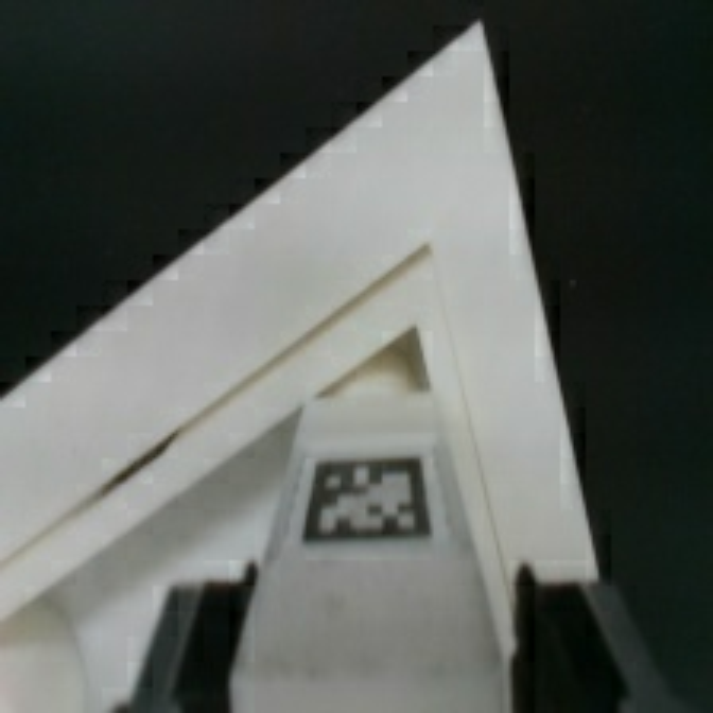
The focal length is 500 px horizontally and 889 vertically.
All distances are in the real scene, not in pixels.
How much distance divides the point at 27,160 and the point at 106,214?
24 millimetres

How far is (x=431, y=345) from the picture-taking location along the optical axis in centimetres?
11.5

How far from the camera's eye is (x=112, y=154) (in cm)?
14.0

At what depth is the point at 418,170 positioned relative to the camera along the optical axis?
0.11 metres

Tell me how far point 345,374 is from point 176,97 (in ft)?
0.21

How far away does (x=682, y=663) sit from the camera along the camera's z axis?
15.1 centimetres

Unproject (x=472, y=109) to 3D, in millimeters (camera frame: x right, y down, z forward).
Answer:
(24, -29, 109)

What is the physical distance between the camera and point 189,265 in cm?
11.6

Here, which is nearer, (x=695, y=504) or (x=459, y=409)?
(x=459, y=409)

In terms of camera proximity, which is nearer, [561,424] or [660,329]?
[561,424]

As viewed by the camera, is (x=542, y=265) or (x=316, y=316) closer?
(x=316, y=316)

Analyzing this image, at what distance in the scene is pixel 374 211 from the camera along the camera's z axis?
11.3 centimetres

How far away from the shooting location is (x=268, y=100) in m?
0.14

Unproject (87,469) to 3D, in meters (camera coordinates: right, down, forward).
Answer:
(-0.066, 0.016, 0.122)

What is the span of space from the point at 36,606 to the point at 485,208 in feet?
0.47

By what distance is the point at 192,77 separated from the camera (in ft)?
0.45

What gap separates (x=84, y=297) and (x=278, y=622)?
0.11 meters

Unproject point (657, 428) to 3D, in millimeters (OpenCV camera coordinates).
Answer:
(84, 12, 143)

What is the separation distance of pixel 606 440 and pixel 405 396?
0.06m

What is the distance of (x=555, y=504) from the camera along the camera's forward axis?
11.7cm

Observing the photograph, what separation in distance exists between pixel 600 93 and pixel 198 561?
13.6 centimetres
